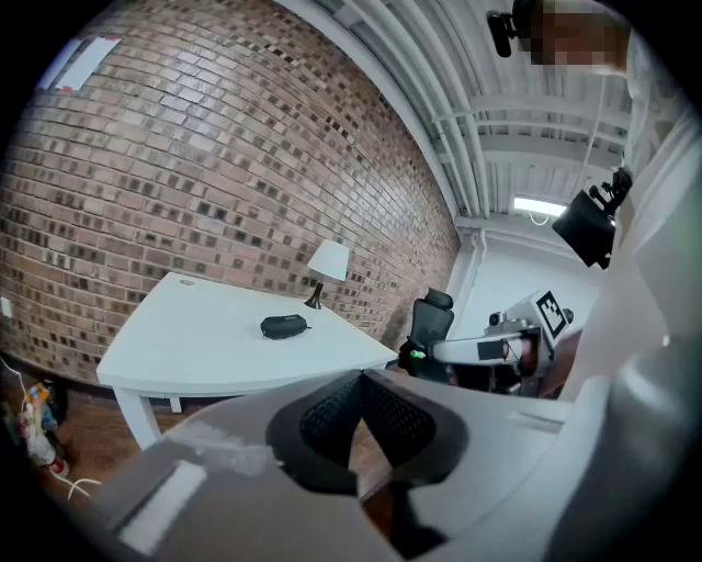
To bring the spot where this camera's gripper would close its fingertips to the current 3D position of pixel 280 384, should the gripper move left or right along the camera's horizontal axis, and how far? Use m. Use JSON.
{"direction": "left", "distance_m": 0.150}

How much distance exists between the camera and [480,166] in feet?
4.08

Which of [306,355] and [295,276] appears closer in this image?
[306,355]

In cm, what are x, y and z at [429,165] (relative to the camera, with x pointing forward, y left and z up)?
(144.0, -77.7, 126.6)

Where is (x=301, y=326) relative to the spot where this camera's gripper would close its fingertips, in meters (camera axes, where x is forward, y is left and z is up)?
(0.367, 0.172, -0.071)

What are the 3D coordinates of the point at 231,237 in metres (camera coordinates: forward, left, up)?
(0.608, 0.535, 0.206)

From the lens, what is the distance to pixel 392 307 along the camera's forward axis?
5.369 feet

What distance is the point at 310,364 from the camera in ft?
1.20

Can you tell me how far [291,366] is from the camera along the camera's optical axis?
13.09 inches

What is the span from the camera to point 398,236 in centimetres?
139.7

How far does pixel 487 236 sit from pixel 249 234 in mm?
2908

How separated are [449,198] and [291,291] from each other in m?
2.32

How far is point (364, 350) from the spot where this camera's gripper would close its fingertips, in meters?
0.49

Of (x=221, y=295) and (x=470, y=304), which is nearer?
(x=221, y=295)

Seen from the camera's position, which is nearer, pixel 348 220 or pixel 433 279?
pixel 348 220

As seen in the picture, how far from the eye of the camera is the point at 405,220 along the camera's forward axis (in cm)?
139.8

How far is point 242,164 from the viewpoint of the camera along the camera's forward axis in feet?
1.75

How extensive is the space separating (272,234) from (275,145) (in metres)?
0.43

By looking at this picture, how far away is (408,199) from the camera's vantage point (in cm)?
136.0

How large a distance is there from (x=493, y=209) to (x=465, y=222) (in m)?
0.64

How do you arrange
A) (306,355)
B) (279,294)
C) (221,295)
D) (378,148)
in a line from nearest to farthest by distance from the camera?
(306,355) < (221,295) < (279,294) < (378,148)

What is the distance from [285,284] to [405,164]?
1360 mm

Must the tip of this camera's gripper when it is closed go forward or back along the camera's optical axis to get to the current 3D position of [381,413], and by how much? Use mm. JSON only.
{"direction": "back", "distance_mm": 26}

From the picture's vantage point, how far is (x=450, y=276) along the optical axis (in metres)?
2.77

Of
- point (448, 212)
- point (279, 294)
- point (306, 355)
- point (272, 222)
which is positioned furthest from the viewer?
point (448, 212)

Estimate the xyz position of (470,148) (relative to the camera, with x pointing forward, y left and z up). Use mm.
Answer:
(1239, -1202, 1437)

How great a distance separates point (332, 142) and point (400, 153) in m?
0.69
